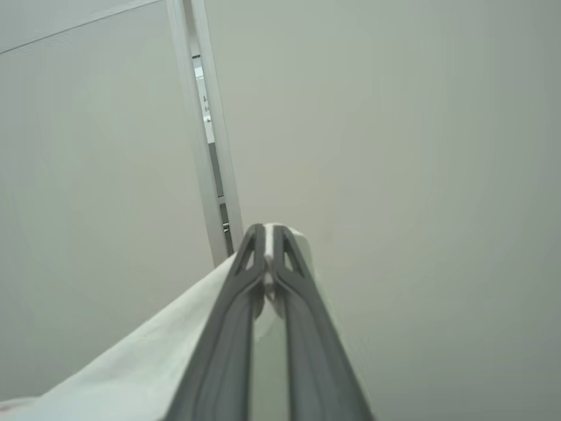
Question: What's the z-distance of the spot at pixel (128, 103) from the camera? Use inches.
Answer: 15.3

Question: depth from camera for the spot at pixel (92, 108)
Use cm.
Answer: 38.5

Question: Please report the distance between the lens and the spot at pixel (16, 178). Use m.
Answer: 0.399

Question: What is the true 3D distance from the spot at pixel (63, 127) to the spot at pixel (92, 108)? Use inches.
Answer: 2.1

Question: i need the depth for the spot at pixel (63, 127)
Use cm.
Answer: 38.8

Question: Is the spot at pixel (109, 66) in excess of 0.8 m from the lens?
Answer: No

